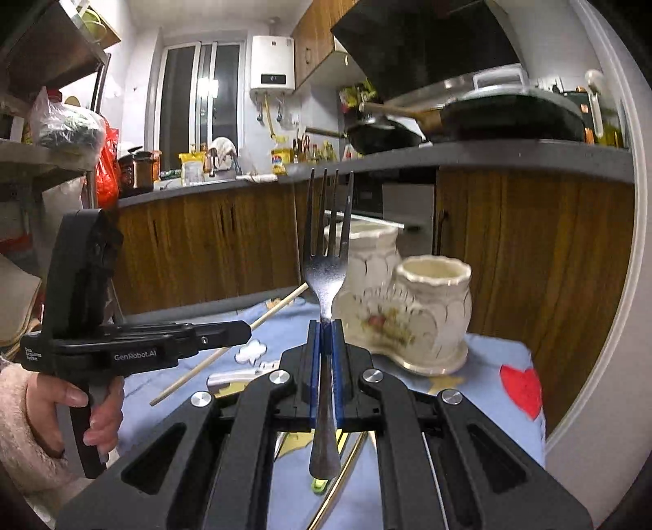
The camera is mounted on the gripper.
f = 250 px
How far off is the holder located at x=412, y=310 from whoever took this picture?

The depth is 22.3 cm.

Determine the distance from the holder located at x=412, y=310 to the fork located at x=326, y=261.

Close to 12.3 cm.

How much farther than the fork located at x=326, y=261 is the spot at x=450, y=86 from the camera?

About 66.3 cm.

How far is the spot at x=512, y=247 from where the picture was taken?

Its depth is about 34.7 cm.

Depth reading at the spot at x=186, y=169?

154.1 cm or so.

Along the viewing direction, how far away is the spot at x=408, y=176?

About 60.9 cm from the camera.

